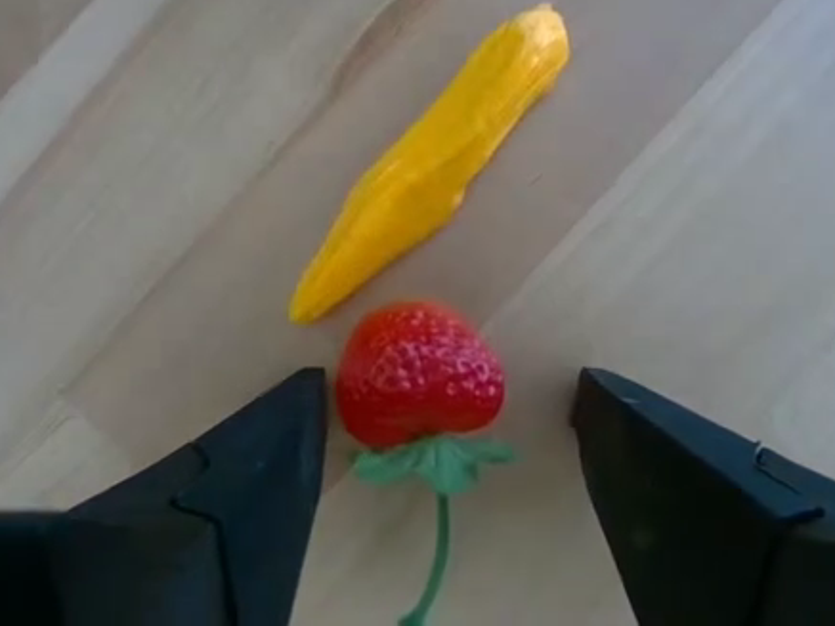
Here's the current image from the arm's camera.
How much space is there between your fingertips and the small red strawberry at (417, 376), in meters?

Something like 0.023 m.

